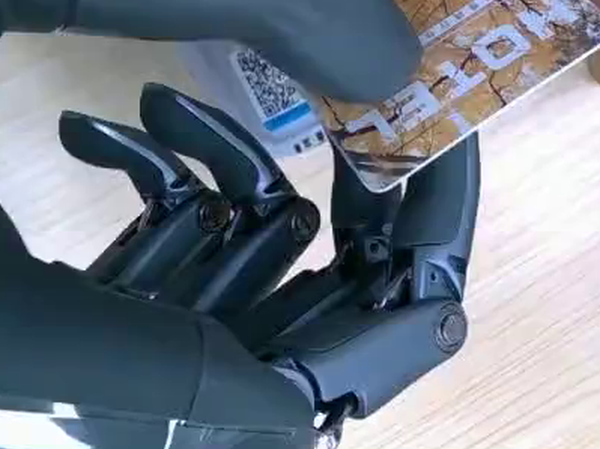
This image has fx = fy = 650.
Which has more distance from the camera: the surface at (6, 110) or the surface at (515, 251)?
Answer:
the surface at (515, 251)
Say whether the surface at (30, 185) is located less than 14 cm from the camera that shot this.
Answer:
no
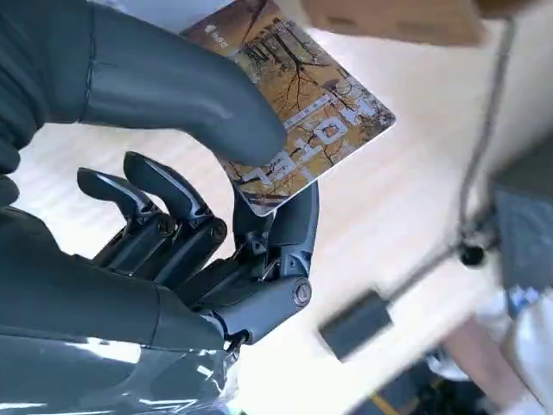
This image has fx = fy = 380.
Which has more distance from the camera: the surface at (92, 139) or the surface at (279, 395)?
Answer:
the surface at (279, 395)
Say whether the surface at (337, 371) is located less than 23 cm from the camera that shot this.
Answer:
no
